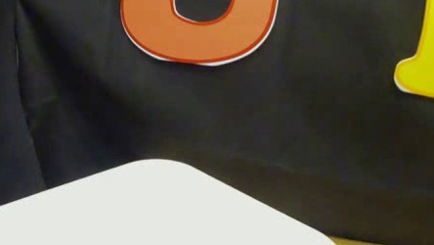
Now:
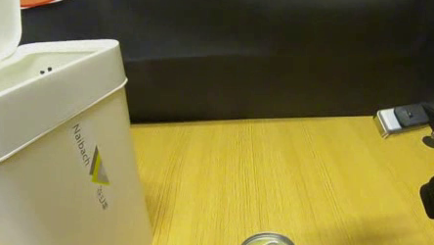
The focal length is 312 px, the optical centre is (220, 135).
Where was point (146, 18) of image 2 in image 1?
[320, 121]
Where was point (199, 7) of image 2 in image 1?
[392, 126]
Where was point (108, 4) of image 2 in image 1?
[277, 86]
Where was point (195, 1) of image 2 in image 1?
[387, 116]
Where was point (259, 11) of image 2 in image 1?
out of view
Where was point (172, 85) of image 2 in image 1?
[323, 203]
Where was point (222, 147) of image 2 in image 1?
out of view
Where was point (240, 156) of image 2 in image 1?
out of view
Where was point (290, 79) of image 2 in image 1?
out of view
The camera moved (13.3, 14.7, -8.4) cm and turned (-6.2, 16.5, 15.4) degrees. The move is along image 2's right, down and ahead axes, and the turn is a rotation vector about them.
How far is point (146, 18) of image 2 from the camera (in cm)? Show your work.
Same point in image 1: (320, 121)
Lens distortion: too large to triangulate
Estimated depth ≈ 49.8 cm
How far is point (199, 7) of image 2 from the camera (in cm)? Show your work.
Same point in image 1: (392, 126)
Lens distortion: too large to triangulate
Estimated depth ≈ 49.1 cm
